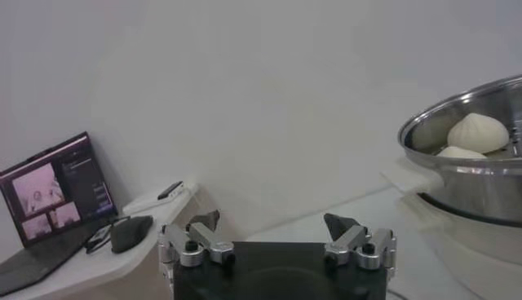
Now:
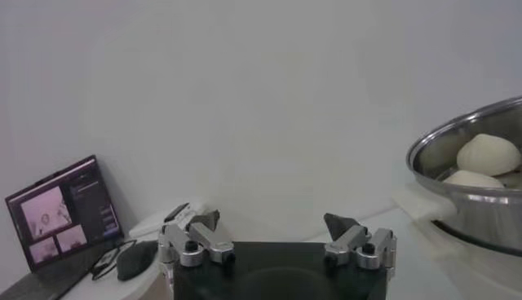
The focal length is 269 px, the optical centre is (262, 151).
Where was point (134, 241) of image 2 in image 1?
[128, 217]
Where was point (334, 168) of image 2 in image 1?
[328, 148]
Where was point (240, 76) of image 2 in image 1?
[235, 53]
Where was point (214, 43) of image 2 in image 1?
[210, 19]
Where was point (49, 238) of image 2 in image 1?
[42, 215]
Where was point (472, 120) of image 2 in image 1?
[465, 100]
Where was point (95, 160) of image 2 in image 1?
[87, 137]
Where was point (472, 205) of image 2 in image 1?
[459, 178]
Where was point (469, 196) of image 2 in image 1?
[456, 169]
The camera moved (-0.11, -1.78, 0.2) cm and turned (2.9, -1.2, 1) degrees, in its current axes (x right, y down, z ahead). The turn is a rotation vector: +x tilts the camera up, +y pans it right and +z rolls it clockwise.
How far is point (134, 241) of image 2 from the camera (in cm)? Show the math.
Match in image 1: (128, 217)
Lens distortion: small
Without the rotation = (128, 217) rotated by (-2.9, 1.2, -1) degrees = (134, 233)
Parallax in y = 233 - 241 = -8 px, too small to triangulate
Depth: about 65.1 cm
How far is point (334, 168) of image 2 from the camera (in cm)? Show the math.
Match in image 1: (328, 148)
Lens distortion: small
Without the rotation = (328, 148) rotated by (-2.9, 1.2, -1) degrees = (334, 160)
Parallax in y = 160 - 168 = -8 px, too small to triangulate
Depth: about 67.4 cm
